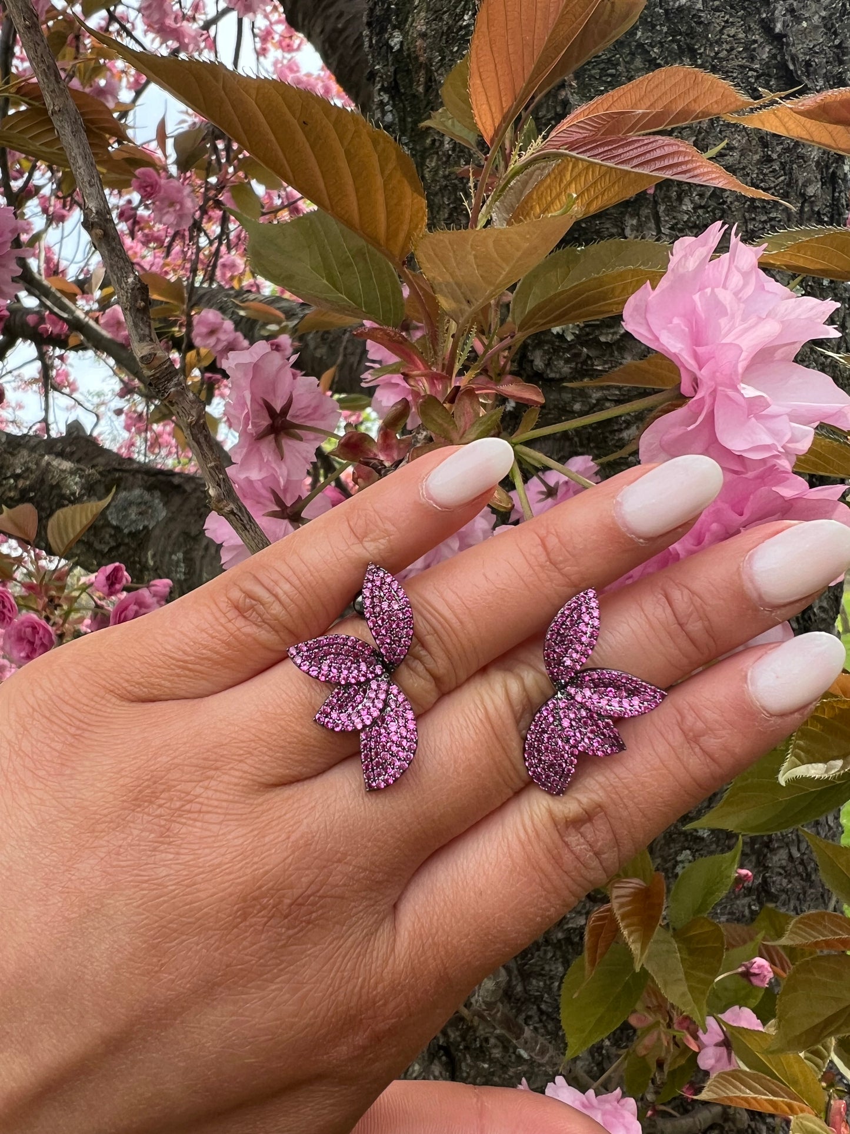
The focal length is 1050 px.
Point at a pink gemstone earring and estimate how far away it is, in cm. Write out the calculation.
Pixel: (370, 679)
Opposite edges: (370, 564), (374, 788)
Size in pixels = sqrt((374 - 370)^2 + (788 - 564)^2) = 224 px
Physical size: about 3.7 cm
Distance = focal length * physical size / size in pixels = 1050 * 3.7 / 224 = 17.3 cm
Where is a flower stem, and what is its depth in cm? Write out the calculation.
Pixel: (602, 415)
Opposite edges: (515, 440), (678, 392)
Size in pixels = sqrt((678 - 515)^2 + (440 - 392)^2) = 170 px
Physical size: about 2.9 cm
Distance = focal length * physical size / size in pixels = 1050 * 2.9 / 170 = 17.9 cm
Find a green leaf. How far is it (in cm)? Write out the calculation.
Pixel: (326, 266)
Opposite edges: (237, 218), (403, 304)
Size in pixels = sqrt((403 - 237)^2 + (304 - 218)^2) = 187 px
Physical size: about 3.4 cm
Distance = focal length * physical size / size in pixels = 1050 * 3.4 / 187 = 19.1 cm
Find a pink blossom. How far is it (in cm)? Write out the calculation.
Pixel: (276, 413)
Opposite edges: (253, 346), (298, 480)
Size in pixels = sqrt((298 - 253)^2 + (480 - 346)^2) = 141 px
Physical size: about 3.0 cm
Distance = focal length * physical size / size in pixels = 1050 * 3.0 / 141 = 22.3 cm
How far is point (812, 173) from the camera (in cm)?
29.6
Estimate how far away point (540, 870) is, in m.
0.179
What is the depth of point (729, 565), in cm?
17.1
